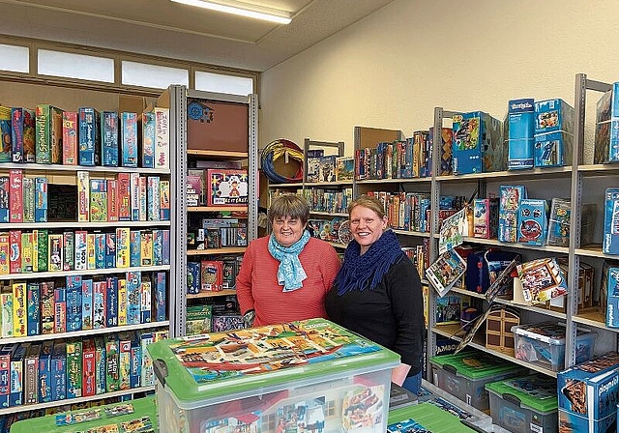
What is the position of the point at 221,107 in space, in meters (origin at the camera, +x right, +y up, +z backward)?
(-0.54, 0.68, -2.97)

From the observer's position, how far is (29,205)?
8.23 ft

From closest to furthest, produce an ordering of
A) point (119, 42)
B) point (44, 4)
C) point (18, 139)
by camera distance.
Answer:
point (18, 139) → point (44, 4) → point (119, 42)

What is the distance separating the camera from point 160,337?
2.82 m

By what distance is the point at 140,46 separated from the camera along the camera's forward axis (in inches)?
232

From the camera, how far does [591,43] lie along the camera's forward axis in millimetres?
2711

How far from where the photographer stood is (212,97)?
2.92 m

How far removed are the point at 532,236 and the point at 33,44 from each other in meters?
5.83

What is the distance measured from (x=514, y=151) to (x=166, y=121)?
1.94 meters

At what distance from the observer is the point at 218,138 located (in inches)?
117

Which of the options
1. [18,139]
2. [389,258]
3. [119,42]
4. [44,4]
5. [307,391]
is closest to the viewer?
[307,391]

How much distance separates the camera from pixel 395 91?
429 cm

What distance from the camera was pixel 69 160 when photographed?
2.58 m

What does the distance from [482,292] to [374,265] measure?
1.16 meters

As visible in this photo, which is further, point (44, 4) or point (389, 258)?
point (44, 4)

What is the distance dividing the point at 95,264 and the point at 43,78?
13.6 feet

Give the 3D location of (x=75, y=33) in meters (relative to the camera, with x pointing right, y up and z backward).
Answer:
(-2.64, 2.07, -5.41)

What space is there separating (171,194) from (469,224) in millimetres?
1815

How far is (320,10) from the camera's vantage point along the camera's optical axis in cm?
456

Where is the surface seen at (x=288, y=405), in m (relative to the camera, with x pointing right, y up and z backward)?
(-0.04, -0.40, -1.00)

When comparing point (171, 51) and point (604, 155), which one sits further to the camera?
point (171, 51)

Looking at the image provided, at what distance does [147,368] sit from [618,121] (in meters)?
2.71

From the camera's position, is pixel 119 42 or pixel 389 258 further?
pixel 119 42
